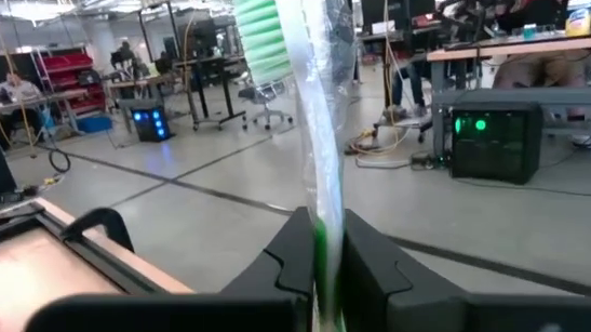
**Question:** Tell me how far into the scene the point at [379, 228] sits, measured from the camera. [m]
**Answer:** 1.99 m.

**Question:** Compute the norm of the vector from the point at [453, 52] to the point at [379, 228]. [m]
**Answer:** 1.30 m.

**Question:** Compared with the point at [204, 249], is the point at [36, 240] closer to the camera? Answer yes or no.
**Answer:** Yes.

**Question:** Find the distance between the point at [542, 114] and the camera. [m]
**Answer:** 2.15 m.

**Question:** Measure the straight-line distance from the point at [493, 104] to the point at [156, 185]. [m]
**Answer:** 2.72 m.

